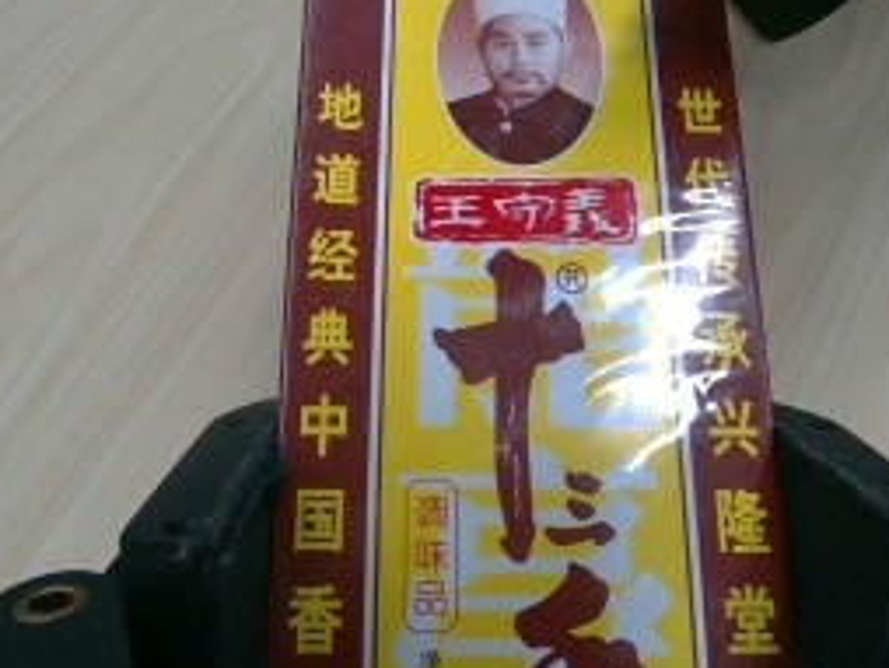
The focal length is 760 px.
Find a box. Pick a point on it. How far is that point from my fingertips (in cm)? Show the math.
Where the fingertips would meet: at (516, 456), depth ≈ 11.4 cm
Box: at (537, 648), depth ≈ 7.4 cm
Ahead = object depth - fingertip depth = 7.4 - 11.4 = -4.0 cm
Right of the fingertips ≈ -0.1 cm
Down from the fingertips ≈ 1.6 cm
Total distance = sqrt(ahead^2 + right^2 + down^2) = sqrt((-4.0)^2 + (-0.1)^2 + 1.6^2) = 4.3 cm
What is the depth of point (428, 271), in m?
0.084
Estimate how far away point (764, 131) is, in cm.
19.3
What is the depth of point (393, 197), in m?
0.086
